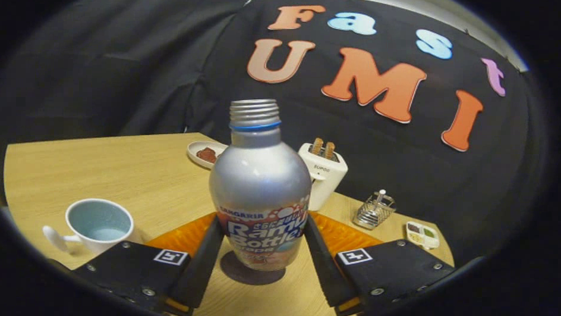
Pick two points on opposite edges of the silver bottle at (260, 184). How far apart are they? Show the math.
Actual size ≈ 6.0 cm
Edge pixels: (209, 178), (310, 191)
Apparent size = sqrt((310 - 209)^2 + (191 - 178)^2) = 102 px
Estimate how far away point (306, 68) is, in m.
0.661
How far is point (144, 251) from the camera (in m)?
0.072
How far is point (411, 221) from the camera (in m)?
0.506
